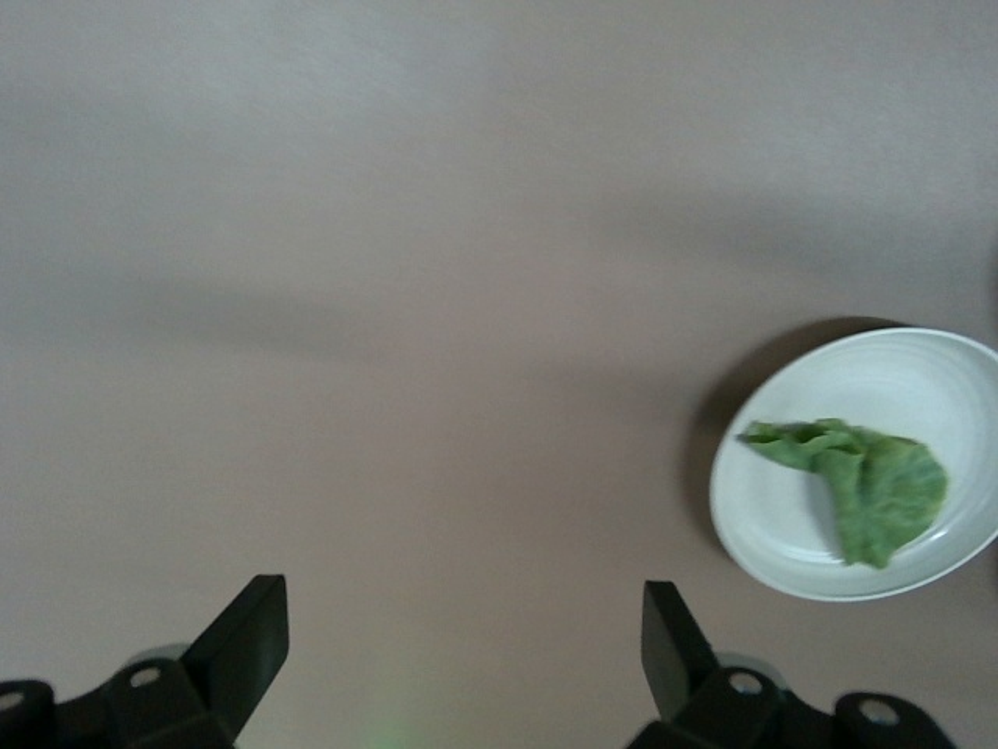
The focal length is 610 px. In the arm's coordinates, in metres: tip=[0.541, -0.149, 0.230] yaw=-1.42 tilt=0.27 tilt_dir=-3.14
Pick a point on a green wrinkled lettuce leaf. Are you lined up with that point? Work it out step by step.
Green wrinkled lettuce leaf: pixel (884, 479)
Where the gripper would land: (501, 351)
Offset right in the picture ~ 0.245 m
Offset up in the picture ~ -0.082 m
Picture right, in the arm's axes = (cos(yaw), sin(yaw)) = (cos(-1.42), sin(-1.42)) = (0.150, -0.989)
Picture up, in the arm's axes = (-sin(yaw), cos(yaw)) = (0.989, 0.150)
Move = offset right * picture right + offset up * picture up = 0.245 * (0.150, -0.989) + (-0.082) * (0.989, 0.150) = (-0.044, -0.255) m
Goal = tip + move = (0.541, -0.149) + (-0.044, -0.255) = (0.497, -0.404) m
Length of the move = sqrt((-0.044)**2 + (-0.255)**2) = 0.259 m
Lined up (within 0.02 m)? 0.259 >= 0.02, so no
